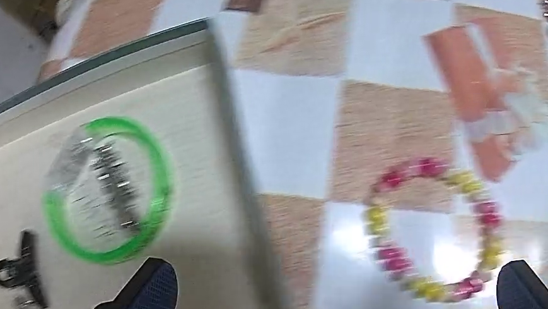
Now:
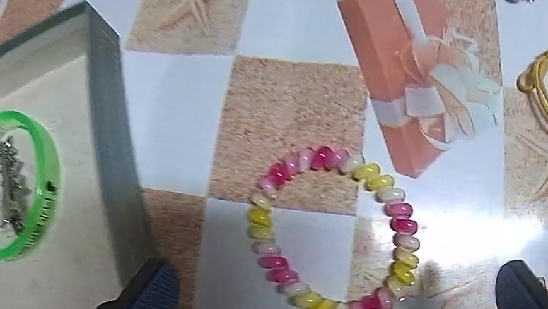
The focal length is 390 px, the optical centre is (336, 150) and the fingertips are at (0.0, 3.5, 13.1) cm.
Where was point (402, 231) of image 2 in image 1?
[490, 225]
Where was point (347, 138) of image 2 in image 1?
[442, 150]
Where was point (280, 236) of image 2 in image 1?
[395, 231]
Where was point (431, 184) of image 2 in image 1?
[509, 187]
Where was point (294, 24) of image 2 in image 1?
[390, 54]
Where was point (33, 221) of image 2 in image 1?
[146, 225]
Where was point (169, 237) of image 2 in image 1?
[291, 237]
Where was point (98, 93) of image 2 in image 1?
[225, 105]
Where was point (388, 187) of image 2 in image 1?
[478, 190]
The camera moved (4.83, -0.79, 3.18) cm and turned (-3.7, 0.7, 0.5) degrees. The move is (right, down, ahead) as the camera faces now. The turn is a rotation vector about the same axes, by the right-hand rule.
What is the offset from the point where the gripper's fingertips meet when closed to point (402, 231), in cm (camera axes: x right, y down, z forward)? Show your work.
Match in image 1: (490, 225)
Lens distortion: too large to triangulate
Depth by eye ≈ 15.6 cm
Right of the camera = (x − centre x) × depth / focal length = (402 − 336) × 15.6 / 390 = 2.6 cm
Down from the camera = (y − centre y) × depth / focal length = (231 − 150) × 15.6 / 390 = 3.2 cm
From the fingertips = (right, down, depth) − fingertips = (2.6, 3.2, 15.6) − (0.0, 3.5, 13.1) = (2.6, -0.3, 2.5) cm
Between the fingers? no
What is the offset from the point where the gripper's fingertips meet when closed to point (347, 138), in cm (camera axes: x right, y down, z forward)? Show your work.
Match in image 1: (442, 150)
Lens distortion: small
With the camera's turn undone = (442, 150) rotated by (3.7, -0.7, -0.5) degrees = (437, 124)
Parallax in x = 437 − 347 = 90 px
Pixels from centre = 437 − 336 = 101 px
Depth = (focal length × move right − pixels from centre × move ahead) / parallax = (390 × 4.83 − 101 × 3.18) / 90 = (1883.7 − 321.18) / 90 = 1562.52 / 90 = 17.4 cm
Right of the camera = (x − centre x) × depth / focal length = (347 − 336) × 17.4 / 390 = 0.5 cm
Down from the camera = (y − centre y) × depth / focal length = (138 − 150) × 17.4 / 390 = -0.5 cm
From the fingertips = (right, down, depth) − fingertips = (0.5, -0.5, 17.4) − (0.0, 3.5, 13.1) = (0.5, -4.0, 4.3) cm
Between the fingers? no
